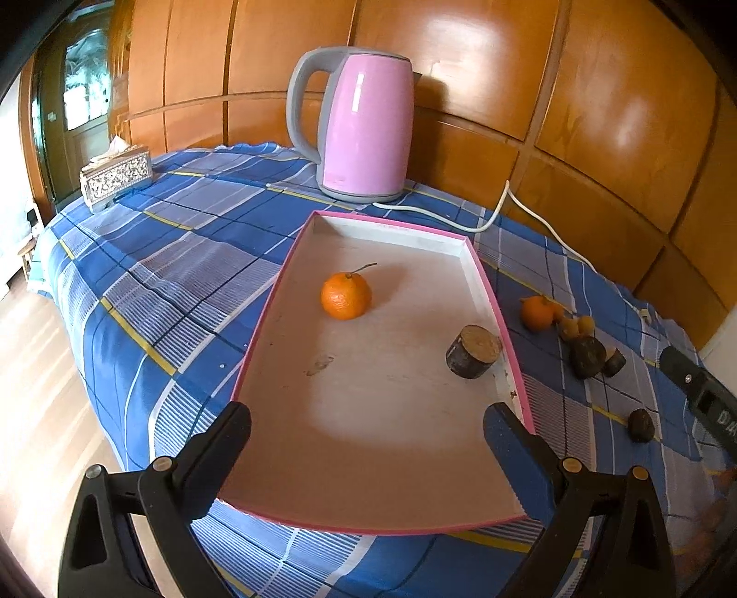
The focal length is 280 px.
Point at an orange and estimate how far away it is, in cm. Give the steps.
Location: (346, 291)
Edges: (320, 296), (371, 296)
Size in the image = 371 − 320 = 51 px
True size ≈ 3.9 cm
Depth = focal length × true size / size in the image = 280 × 3.9 / 51 = 21.4 cm
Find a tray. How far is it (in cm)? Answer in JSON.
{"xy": [367, 437], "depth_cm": 16.6}
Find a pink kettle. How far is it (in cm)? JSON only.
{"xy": [364, 127], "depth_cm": 31.9}
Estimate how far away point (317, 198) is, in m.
0.395
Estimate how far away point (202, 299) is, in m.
0.226
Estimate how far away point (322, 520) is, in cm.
12.6
